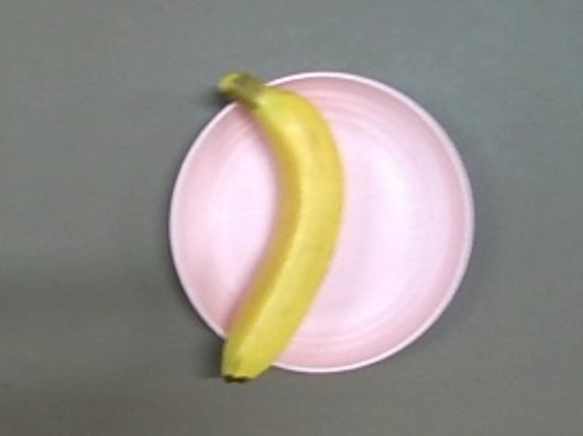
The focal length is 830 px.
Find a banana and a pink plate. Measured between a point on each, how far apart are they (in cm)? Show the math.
Banana: pixel (289, 276), depth ≈ 51.7 cm
Pink plate: pixel (404, 246), depth ≈ 56.0 cm
Difference in the image plane ≈ 8.5 cm
Depth difference = 56.0 − 51.7 = 4.3 cm
Total distance = √(difference in the image plane² + depth difference²) = √(8.5² + 4.3²) = 9.5 cm
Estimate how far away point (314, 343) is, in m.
0.565
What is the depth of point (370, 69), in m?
0.556
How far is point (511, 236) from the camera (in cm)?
56.7
